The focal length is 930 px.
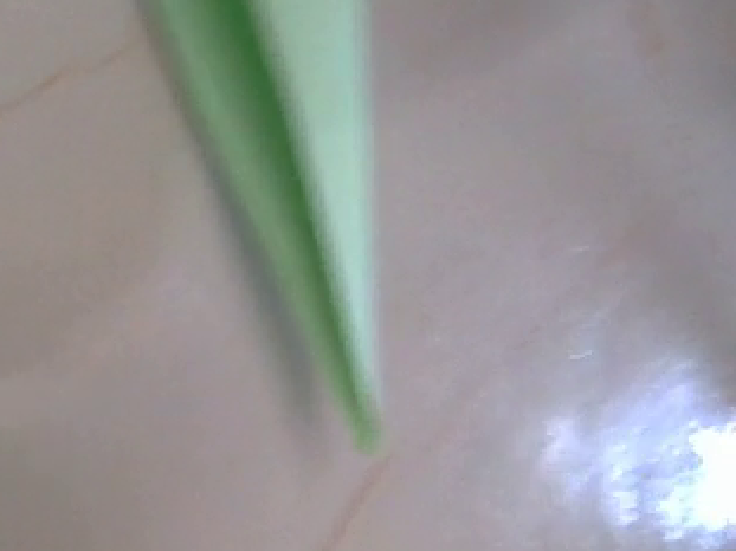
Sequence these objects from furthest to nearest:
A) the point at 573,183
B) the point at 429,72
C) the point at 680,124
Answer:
1. the point at 680,124
2. the point at 573,183
3. the point at 429,72

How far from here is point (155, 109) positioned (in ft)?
0.30

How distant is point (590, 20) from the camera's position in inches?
5.63

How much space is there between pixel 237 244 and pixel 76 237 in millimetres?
19

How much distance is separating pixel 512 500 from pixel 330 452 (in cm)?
4.2

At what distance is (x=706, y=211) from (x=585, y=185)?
0.04m

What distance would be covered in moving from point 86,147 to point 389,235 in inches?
1.70

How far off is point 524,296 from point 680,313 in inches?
1.89

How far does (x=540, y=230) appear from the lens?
141 millimetres

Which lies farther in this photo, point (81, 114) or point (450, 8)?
point (450, 8)

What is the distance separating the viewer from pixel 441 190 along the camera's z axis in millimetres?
124

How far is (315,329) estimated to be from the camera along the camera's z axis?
0.11m

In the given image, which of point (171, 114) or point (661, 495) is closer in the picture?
point (171, 114)

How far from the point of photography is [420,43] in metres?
0.12

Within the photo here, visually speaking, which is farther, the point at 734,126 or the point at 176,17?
the point at 734,126

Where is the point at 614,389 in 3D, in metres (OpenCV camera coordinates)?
(0.042, 0.020, 0.163)

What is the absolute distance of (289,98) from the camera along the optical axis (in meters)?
0.10

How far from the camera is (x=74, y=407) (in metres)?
0.09

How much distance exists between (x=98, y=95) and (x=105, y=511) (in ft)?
0.14

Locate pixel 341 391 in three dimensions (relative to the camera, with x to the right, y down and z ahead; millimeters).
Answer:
(-3, 14, 114)

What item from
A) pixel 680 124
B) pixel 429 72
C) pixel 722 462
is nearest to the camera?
pixel 429 72

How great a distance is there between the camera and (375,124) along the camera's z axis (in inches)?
4.50

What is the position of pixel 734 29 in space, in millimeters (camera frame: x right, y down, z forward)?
(63, -42, 174)
